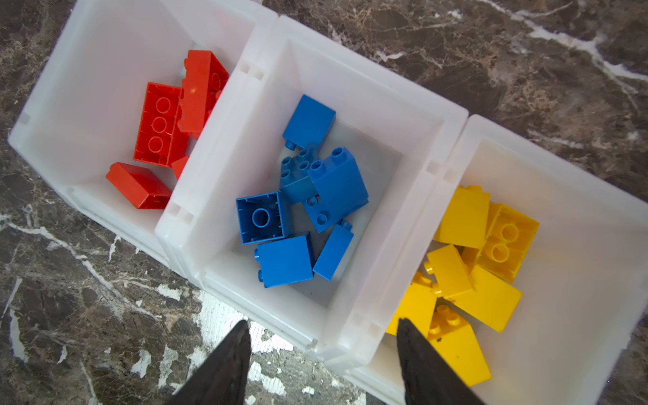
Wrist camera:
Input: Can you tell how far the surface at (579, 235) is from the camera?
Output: 0.149 metres.
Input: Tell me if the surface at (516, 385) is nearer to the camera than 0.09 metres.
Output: No.
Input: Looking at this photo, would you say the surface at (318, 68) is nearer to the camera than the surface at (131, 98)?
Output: Yes.
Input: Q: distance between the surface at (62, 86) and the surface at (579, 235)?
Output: 0.348 metres.
